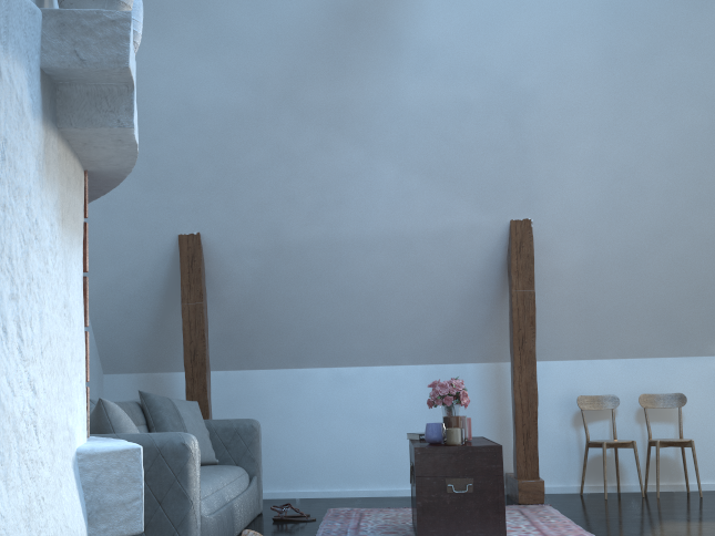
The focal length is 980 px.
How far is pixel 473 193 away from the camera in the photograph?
6.46 metres

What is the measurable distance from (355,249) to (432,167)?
0.79 meters

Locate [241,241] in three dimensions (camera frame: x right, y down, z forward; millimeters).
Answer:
(-793, -177, 6658)

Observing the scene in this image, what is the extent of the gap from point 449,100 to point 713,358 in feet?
9.27

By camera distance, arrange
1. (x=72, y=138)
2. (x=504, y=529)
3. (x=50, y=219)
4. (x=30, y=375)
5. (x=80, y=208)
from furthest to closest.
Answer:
(x=504, y=529), (x=80, y=208), (x=72, y=138), (x=50, y=219), (x=30, y=375)

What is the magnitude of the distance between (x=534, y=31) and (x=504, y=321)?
2.11m

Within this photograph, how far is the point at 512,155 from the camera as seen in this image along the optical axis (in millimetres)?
6316

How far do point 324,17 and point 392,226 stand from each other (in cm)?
149

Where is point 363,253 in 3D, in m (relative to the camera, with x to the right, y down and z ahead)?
(0.04, -0.10, 6.71)

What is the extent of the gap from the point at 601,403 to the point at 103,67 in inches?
224

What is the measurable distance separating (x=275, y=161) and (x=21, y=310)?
179 inches

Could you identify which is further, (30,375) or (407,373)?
(407,373)

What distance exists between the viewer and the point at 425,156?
631 cm

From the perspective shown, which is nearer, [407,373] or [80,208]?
[80,208]

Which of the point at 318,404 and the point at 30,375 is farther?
the point at 318,404

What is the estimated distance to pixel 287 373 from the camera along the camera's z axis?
23.9 feet

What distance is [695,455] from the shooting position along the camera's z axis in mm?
6720

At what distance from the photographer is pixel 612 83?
19.9ft

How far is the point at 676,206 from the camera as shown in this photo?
6.53m

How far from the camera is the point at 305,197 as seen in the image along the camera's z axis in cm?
647

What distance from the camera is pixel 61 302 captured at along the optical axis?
6.98 ft

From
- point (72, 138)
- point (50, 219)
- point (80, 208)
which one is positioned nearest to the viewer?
point (50, 219)

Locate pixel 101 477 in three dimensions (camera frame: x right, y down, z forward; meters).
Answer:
(-0.59, 0.48, 2.21)
